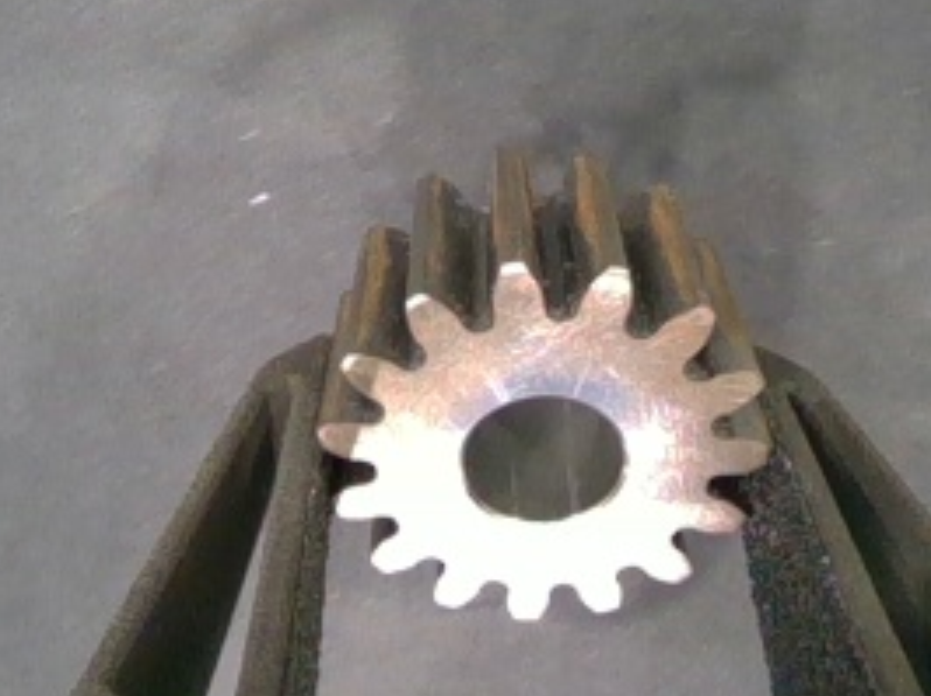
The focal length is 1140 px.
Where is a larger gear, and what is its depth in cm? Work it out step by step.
Location: (547, 375)
Endpoints: (327, 386), (761, 386)
Apparent span = 761 - 327 = 434 px
Actual span ≈ 3.9 cm
Distance = focal length * actual span / apparent span = 1140 * 3.9 / 434 = 10.2 cm
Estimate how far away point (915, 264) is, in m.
0.165
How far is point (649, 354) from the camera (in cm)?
9.9
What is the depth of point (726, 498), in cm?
11.1
